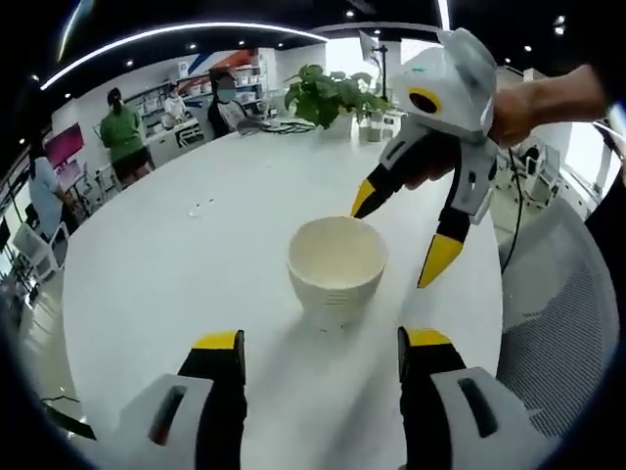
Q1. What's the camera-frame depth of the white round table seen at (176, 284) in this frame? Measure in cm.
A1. ~25.6 centimeters

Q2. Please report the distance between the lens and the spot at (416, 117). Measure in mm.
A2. ~151 millimeters

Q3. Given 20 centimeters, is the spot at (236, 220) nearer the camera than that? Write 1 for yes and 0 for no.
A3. 0

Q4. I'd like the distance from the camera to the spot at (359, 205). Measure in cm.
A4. ~21.7 centimeters

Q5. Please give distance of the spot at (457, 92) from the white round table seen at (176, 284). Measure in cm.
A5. ~38.7 centimeters

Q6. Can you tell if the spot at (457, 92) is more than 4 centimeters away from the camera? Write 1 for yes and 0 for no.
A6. 1

